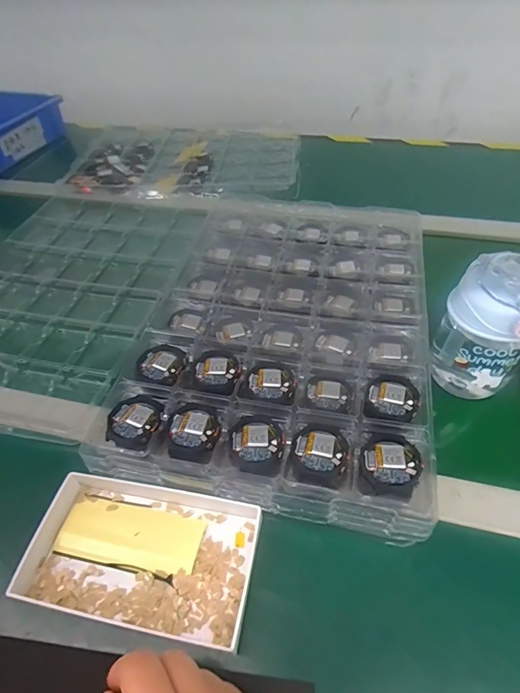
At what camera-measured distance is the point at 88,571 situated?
0.326 m

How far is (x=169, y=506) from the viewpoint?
0.358 meters

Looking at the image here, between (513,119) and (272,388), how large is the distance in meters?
1.879

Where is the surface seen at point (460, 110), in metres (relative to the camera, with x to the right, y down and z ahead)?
(0.790, -0.928, 1.588)

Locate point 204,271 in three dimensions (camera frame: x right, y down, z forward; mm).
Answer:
(-74, -101, 545)

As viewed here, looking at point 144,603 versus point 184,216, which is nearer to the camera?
point 144,603

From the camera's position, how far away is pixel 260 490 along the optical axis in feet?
1.069

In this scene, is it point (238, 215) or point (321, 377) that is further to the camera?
point (238, 215)

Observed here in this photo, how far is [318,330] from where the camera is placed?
46.4cm

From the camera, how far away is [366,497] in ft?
1.029

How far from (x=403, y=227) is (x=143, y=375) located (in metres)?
0.412

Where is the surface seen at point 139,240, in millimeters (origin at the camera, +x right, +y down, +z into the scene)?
(-191, -168, 642)

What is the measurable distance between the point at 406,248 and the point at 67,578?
1.750 ft

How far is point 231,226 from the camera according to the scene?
60.4 centimetres

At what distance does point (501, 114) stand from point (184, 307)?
1793mm

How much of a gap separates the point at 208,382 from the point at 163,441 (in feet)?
0.244

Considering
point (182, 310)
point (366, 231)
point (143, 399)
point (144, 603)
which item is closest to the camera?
point (144, 603)

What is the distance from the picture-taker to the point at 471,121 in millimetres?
1620

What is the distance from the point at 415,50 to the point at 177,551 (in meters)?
1.761

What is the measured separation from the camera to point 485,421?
1.480ft

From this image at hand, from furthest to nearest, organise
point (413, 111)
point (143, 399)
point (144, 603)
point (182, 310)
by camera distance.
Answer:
1. point (413, 111)
2. point (182, 310)
3. point (143, 399)
4. point (144, 603)

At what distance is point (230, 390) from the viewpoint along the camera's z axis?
1.289 ft

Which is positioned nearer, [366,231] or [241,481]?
[241,481]
